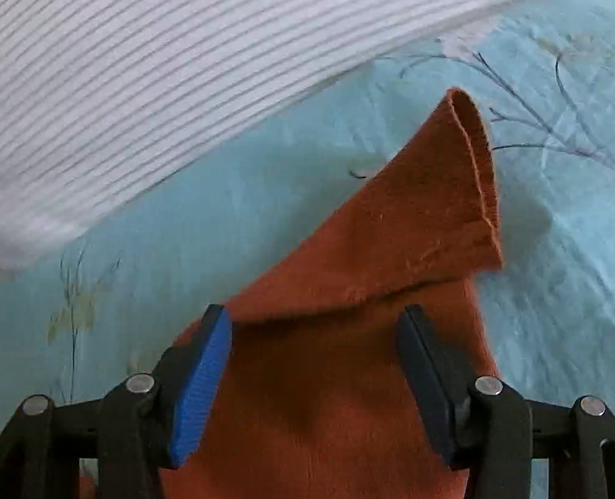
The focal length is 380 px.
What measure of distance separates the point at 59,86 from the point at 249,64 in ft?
0.543

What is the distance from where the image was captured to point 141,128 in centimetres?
28.2

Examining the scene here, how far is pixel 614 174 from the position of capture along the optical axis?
13.6 cm

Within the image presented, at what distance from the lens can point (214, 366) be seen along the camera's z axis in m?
0.103

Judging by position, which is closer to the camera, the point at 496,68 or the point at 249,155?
the point at 496,68

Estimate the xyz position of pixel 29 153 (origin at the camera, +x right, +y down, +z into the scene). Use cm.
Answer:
(-25.3, -8.0, 26.2)

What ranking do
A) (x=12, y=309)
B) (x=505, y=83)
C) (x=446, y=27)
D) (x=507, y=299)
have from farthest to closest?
(x=12, y=309) > (x=446, y=27) > (x=505, y=83) > (x=507, y=299)

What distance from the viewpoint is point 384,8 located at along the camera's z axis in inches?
10.43

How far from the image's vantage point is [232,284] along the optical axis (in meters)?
0.200

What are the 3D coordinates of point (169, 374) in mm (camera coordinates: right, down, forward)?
(-34, 31, 85)

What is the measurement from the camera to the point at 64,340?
24.1cm

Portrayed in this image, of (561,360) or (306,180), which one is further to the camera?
(306,180)

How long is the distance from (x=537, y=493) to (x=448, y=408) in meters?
0.078

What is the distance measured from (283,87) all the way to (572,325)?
0.263 m

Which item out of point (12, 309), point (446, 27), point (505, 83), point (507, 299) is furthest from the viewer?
point (12, 309)

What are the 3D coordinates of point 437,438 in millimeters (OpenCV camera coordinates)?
(29, 44, 74)

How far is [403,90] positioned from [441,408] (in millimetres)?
207

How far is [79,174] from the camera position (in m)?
0.290

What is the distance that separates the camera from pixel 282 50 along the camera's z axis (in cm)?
27.2

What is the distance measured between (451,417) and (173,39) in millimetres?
301

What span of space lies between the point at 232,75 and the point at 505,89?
0.679 feet

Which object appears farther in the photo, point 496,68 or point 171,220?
point 171,220

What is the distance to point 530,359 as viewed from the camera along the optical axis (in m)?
0.124
